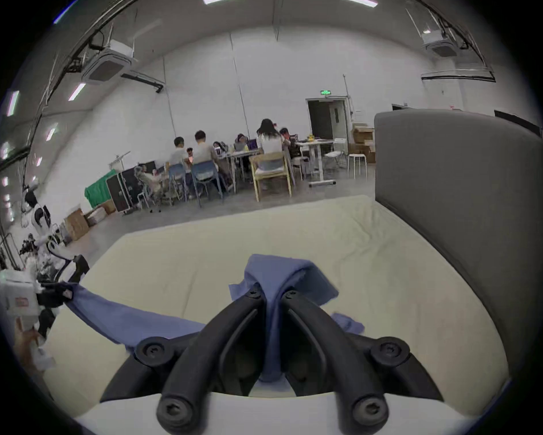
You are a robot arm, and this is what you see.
[request] Say the depth of point (x=191, y=139). Use feet.
[reply] 15.8 feet.
[request] Of the two, point (x=248, y=131) and point (x=357, y=172), which one is farther back?
[reply] Point (x=248, y=131).
[request] Please report the distance between the lens and point (x=316, y=175). Use feet.
[reply] 11.4 feet.
[request] How far is point (x=250, y=173) from me, looking through this camera in feet?
[reply] 13.7 feet.
[request] How far is point (x=158, y=198) from where the picture was taken in feet?
[reply] 10.9 feet.
[request] Give the depth of point (x=132, y=203) relative to the camera. Use feet.
[reply] 12.2 feet.
